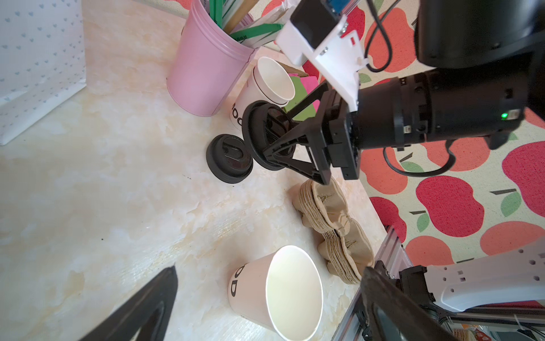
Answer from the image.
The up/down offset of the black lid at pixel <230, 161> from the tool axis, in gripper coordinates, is 5.4 centimetres down.
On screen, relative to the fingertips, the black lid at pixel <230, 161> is higher.
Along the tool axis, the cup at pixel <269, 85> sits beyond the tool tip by 28.5 centimetres.
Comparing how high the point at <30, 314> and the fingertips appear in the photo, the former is lower.
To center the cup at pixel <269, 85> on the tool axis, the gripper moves 0.7 centimetres to the right and 5.7 centimetres up.
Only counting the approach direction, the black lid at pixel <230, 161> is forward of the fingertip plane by 24.0 centimetres.
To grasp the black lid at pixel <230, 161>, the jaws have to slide left.
